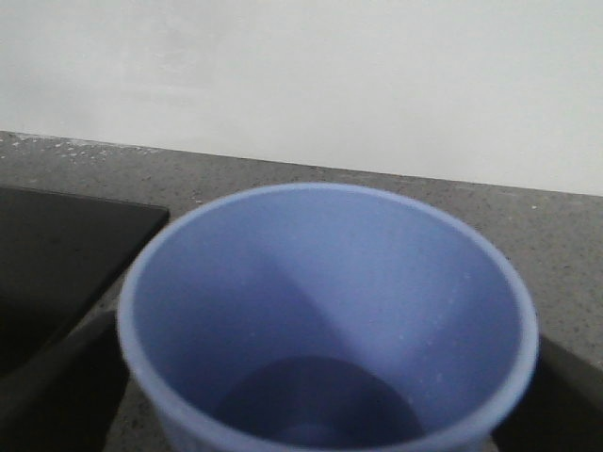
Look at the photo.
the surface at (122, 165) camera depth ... 37.4 centimetres.
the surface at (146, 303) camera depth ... 9.6 centimetres.
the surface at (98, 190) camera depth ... 34.1 centimetres.
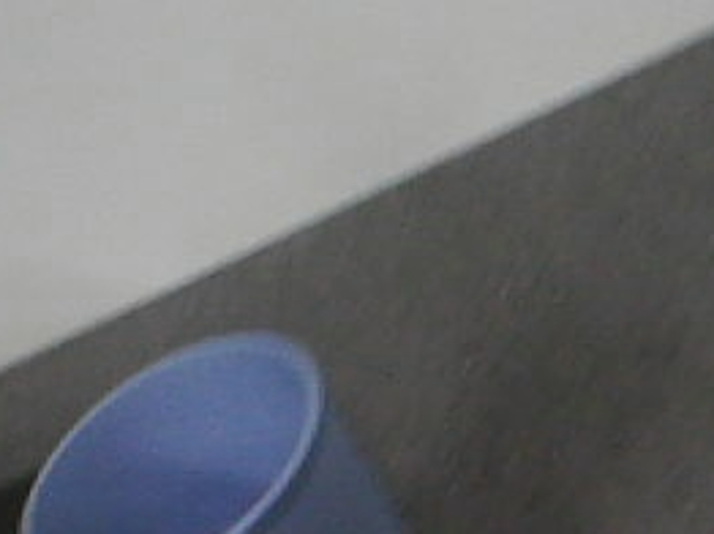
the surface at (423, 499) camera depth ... 43.1 centimetres.
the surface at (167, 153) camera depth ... 56.1 centimetres.
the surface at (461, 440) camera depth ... 44.5 centimetres.
